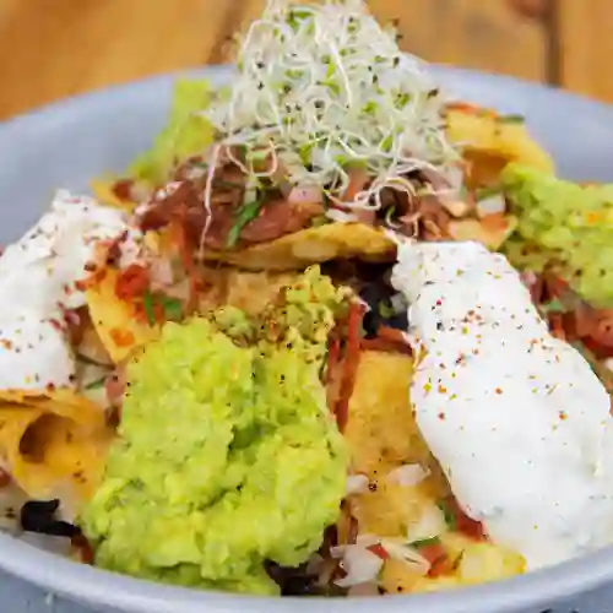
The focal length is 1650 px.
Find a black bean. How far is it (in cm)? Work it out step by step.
Location: (45, 519)
Edge pixels: (21, 509), (79, 533)
Size in the image = √((79 − 21)² + (533 − 509)²) = 63 px
Real size ≈ 1.5 cm
Depth = focal length × real size / size in the image = 1650 × 1.5 / 63 = 39.3 cm
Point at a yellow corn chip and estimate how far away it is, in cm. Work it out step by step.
Location: (117, 320)
Edge pixels: (97, 285), (133, 351)
Size in the image = √((133 − 97)² + (351 − 285)²) = 75 px
Real size ≈ 1.9 cm
Depth = focal length × real size / size in the image = 1650 × 1.9 / 75 = 41.8 cm
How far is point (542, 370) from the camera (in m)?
0.381
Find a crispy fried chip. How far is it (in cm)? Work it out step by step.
Location: (314, 248)
Edge pixels: (211, 258), (390, 240)
Size in the image = √((390 − 211)² + (258 − 240)²) = 180 px
Real size ≈ 4.6 cm
Depth = focal length × real size / size in the image = 1650 × 4.6 / 180 = 42.2 cm
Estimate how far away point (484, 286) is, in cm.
40.6
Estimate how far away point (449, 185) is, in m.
0.451
